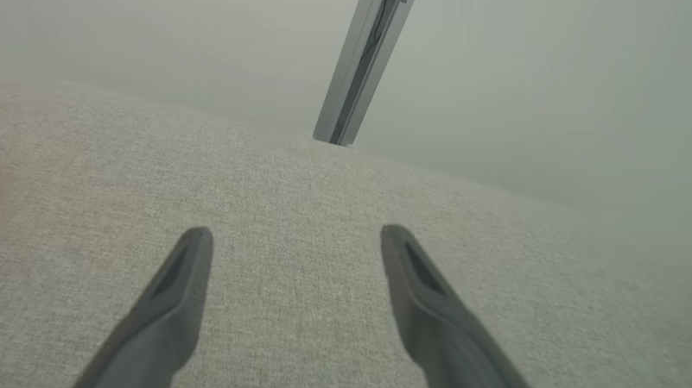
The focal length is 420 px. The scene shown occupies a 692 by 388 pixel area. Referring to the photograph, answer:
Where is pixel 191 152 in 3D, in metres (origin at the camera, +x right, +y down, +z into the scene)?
(-0.108, -0.029, 0.289)

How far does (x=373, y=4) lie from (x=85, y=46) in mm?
410

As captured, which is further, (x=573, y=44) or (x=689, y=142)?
(x=689, y=142)

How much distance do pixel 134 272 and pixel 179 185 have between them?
77mm

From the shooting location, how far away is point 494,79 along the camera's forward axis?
681mm

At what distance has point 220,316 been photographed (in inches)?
7.01

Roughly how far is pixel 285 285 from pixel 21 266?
0.379ft

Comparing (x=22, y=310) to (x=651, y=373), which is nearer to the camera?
(x=22, y=310)

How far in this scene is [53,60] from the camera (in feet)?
1.904

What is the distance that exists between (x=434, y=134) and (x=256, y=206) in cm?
51.9

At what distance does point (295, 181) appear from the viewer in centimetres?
29.9

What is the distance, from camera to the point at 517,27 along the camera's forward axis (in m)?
0.640

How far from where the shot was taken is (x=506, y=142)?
0.742 meters

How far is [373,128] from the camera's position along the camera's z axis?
0.706 m

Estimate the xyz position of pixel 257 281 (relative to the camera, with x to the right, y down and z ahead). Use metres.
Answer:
(-0.043, 0.043, 0.202)

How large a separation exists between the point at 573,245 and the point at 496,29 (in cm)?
38.9

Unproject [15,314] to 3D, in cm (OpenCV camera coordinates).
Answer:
(-12.4, 4.5, 14.5)

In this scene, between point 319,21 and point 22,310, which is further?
point 319,21

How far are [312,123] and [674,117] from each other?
23.60 inches

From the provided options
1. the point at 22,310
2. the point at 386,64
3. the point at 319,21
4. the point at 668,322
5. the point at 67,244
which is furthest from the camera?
the point at 386,64

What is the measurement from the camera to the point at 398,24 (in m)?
0.621

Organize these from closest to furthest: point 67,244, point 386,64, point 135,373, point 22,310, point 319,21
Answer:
point 135,373
point 22,310
point 67,244
point 319,21
point 386,64

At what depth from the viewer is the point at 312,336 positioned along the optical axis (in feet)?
0.614
